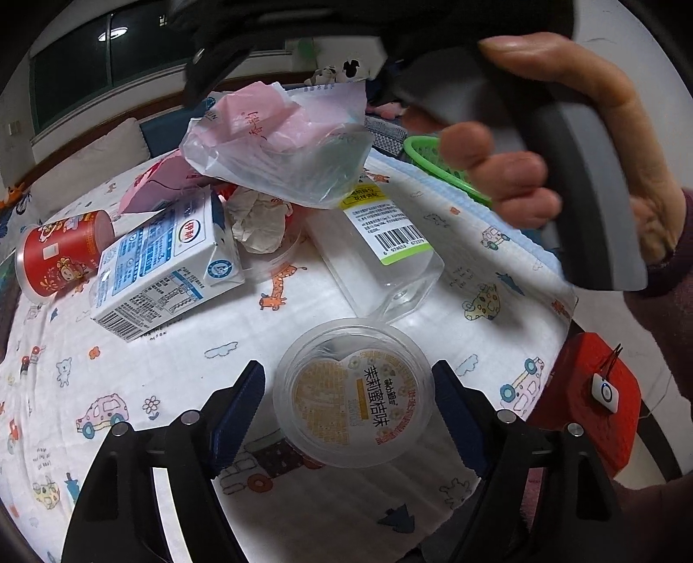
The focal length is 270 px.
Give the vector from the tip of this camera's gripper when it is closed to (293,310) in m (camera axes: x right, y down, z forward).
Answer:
(-0.034, -0.024, 0.042)

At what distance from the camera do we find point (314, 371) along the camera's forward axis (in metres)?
0.122

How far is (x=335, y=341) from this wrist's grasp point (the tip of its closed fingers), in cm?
1.3

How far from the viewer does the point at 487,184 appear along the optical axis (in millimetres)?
78

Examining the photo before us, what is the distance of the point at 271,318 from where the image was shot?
0.549 feet

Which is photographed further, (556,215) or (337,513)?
(337,513)

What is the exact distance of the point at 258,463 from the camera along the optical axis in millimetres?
109

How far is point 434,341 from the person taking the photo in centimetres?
16.2

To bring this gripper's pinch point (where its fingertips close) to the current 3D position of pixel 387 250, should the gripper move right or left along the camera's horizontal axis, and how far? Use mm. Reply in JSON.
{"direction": "right", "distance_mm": 21}

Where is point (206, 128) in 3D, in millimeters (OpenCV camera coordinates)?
(-63, -76, 92)

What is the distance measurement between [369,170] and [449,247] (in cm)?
17.3

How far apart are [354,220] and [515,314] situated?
0.148 meters

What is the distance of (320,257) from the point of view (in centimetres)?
20.8

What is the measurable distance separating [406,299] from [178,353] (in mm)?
147

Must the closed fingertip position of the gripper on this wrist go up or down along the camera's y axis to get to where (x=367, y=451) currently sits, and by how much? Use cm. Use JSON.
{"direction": "down", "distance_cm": 2.5}

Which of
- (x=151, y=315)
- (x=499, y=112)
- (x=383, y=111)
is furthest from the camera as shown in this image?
(x=383, y=111)

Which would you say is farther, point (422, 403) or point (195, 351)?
point (195, 351)

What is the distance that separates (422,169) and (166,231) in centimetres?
33.0

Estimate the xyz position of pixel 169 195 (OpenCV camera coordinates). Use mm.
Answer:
(-110, -62, 131)

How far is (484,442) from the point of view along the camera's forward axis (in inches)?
2.46

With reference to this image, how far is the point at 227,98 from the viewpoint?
0.313 feet

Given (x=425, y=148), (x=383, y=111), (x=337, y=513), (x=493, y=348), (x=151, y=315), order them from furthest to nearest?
(x=383, y=111) > (x=425, y=148) > (x=493, y=348) > (x=151, y=315) > (x=337, y=513)

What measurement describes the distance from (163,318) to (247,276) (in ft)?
0.233

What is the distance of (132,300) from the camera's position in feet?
0.396

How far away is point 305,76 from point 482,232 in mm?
1729

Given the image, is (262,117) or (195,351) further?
(195,351)

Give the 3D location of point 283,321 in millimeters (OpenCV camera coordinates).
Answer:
(-40, 17, 166)
